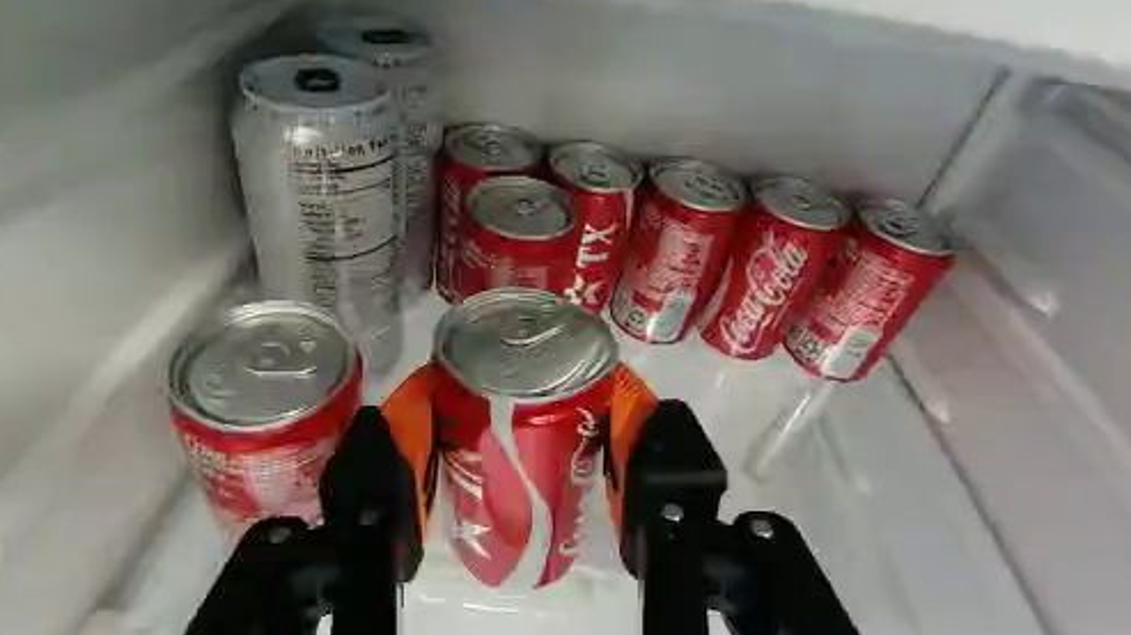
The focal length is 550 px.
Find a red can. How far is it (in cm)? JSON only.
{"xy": [788, 234], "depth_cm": 29.0}
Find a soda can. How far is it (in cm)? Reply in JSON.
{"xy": [691, 205], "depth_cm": 28.9}
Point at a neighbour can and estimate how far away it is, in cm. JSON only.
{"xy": [599, 175], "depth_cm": 29.8}
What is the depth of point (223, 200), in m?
0.23
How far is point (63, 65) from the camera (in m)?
0.15
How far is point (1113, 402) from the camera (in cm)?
22.6
